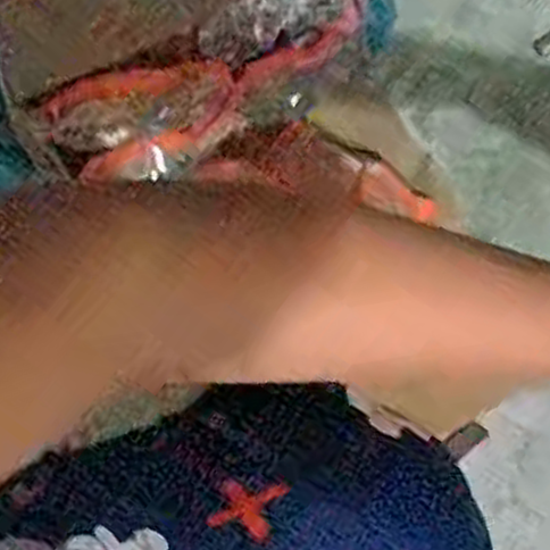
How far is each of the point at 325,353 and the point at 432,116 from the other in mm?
449

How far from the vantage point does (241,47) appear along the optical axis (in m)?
0.643

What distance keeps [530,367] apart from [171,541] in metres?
0.142

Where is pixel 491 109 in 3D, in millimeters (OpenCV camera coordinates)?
(176, -135, 722)

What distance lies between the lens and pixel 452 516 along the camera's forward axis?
322 mm

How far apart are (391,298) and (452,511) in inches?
3.16

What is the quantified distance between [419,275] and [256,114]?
1.267 ft

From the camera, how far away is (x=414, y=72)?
72.9cm

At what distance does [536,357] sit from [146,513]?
0.149m

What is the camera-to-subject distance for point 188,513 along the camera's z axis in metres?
0.307

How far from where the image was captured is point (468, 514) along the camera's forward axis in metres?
0.321

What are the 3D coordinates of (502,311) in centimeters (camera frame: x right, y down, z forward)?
(8.2, 1.3, 32.2)

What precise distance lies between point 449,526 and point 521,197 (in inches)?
16.74

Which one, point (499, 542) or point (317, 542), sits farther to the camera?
point (499, 542)

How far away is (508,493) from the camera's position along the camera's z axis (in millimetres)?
636

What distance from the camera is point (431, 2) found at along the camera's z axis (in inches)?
29.14

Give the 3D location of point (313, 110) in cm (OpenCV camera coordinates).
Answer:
(3.0, -13.0, 69.9)

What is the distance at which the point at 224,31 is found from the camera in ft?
2.057

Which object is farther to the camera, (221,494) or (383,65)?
(383,65)

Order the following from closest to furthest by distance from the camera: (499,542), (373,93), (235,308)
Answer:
(235,308) < (499,542) < (373,93)

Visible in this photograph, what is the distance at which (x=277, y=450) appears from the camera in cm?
31.6

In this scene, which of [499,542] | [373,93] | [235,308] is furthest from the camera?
[373,93]

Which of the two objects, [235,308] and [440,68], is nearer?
[235,308]
